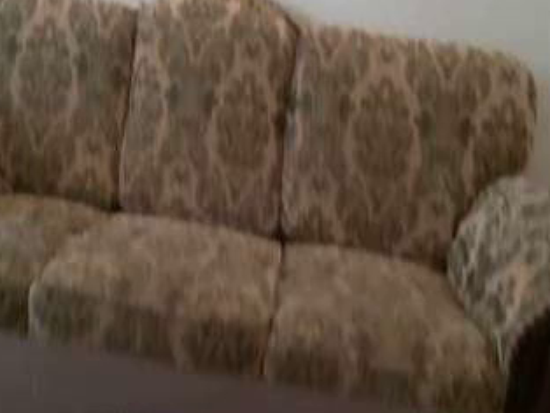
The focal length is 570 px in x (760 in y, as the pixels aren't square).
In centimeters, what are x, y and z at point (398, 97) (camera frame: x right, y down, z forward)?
(37.6, -25.2, 179.4)

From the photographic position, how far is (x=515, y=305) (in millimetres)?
1279

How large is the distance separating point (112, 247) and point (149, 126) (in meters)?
0.453

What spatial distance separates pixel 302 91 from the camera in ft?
6.017

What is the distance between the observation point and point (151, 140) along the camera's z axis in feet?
6.059

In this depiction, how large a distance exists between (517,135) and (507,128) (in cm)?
3.8

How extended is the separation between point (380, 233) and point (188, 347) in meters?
0.765

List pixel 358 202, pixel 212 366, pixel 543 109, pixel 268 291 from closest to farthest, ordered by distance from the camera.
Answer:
1. pixel 212 366
2. pixel 268 291
3. pixel 358 202
4. pixel 543 109

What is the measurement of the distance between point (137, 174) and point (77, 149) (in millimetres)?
206

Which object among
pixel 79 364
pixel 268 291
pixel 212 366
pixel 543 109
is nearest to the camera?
pixel 79 364

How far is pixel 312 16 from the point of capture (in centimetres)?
210.1

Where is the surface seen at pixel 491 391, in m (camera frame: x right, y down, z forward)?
(0.465, 0.299, 1.241)

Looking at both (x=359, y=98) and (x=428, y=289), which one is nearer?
(x=428, y=289)

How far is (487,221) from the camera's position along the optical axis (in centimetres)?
163.5

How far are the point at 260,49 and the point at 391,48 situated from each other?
41.3 cm

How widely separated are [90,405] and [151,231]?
0.850 metres

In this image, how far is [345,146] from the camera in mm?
1798

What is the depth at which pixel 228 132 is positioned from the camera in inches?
72.38

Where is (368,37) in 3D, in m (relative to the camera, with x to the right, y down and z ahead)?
(0.293, -0.400, 1.847)

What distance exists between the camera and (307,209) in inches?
71.06

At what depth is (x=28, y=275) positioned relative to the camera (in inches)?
52.18

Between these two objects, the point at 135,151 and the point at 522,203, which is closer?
the point at 522,203

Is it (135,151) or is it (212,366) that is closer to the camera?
(212,366)
